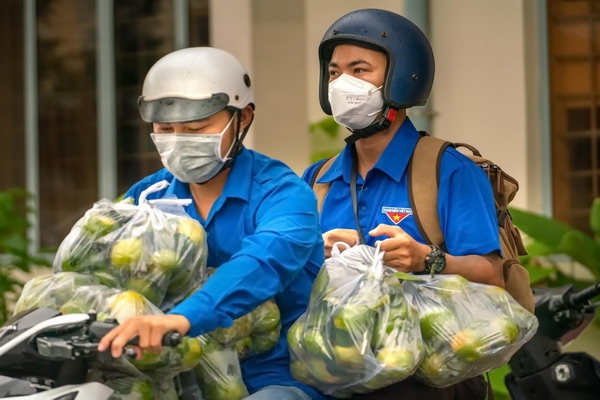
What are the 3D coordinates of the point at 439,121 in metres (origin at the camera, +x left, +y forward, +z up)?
(-0.71, 15.45, 0.40)

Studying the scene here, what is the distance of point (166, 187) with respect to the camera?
8.13m

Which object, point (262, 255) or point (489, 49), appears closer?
point (262, 255)

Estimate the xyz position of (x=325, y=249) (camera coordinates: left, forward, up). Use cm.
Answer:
(-7, 827, -13)

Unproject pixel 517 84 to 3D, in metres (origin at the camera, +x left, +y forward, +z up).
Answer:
(-1.09, 15.22, 0.58)

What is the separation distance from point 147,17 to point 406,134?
9.85m

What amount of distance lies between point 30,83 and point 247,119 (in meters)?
11.4

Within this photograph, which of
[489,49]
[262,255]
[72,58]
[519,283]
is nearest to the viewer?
[262,255]

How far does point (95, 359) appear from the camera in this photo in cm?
678

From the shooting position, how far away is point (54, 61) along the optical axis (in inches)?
752

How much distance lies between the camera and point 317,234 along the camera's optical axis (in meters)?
7.46

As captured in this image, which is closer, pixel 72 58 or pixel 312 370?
pixel 312 370

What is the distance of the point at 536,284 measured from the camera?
14586 mm

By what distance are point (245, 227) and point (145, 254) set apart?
24.4 inches

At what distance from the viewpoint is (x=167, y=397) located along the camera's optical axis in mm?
7148

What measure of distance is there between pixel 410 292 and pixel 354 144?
4.04 feet

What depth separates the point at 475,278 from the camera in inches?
317

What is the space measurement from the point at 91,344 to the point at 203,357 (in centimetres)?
91

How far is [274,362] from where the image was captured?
7.67 metres

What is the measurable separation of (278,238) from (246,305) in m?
0.25

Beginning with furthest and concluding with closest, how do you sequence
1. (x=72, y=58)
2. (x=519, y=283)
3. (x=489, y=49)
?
(x=72, y=58) > (x=489, y=49) > (x=519, y=283)

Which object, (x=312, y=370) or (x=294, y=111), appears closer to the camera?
(x=312, y=370)

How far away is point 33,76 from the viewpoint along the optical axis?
1920 centimetres
